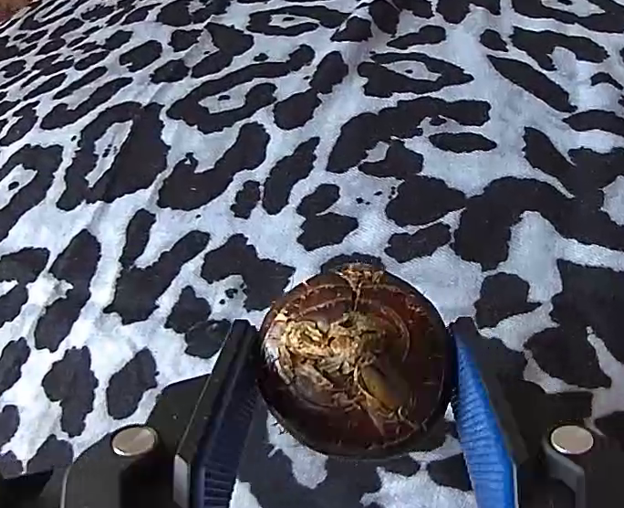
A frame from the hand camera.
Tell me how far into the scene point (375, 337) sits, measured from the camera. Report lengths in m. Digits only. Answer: 0.108
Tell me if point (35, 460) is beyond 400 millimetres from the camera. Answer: No
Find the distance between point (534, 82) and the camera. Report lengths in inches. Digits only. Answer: 9.1
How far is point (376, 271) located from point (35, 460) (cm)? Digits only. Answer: 15.2
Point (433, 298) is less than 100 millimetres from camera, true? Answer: No
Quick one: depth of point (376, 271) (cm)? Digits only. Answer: 12.0
